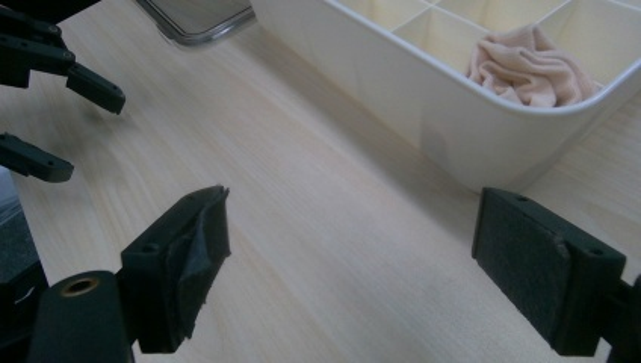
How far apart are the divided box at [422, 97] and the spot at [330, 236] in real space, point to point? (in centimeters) I'd say 9.1 cm.
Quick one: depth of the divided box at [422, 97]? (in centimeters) The depth is 16.4 cm.
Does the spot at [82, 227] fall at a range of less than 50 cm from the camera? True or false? true
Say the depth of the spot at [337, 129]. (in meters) 0.233 m or so.
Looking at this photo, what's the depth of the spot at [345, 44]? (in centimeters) Around 19.4 cm.
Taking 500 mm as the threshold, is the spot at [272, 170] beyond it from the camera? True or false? false
